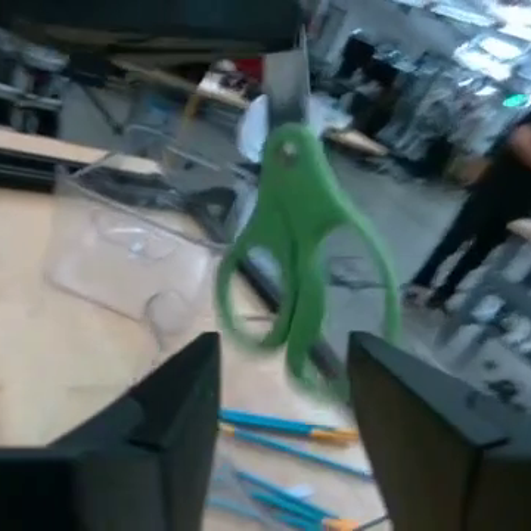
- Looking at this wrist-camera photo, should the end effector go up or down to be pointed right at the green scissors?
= up
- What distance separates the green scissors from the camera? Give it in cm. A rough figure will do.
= 13
